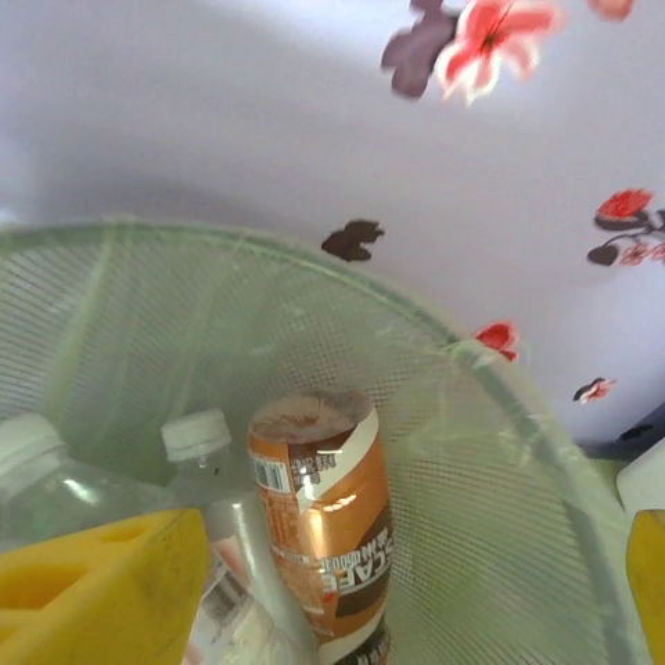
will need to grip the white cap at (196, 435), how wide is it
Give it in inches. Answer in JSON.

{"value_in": 0.8}

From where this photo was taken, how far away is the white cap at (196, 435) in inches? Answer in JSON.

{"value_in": 10.4}

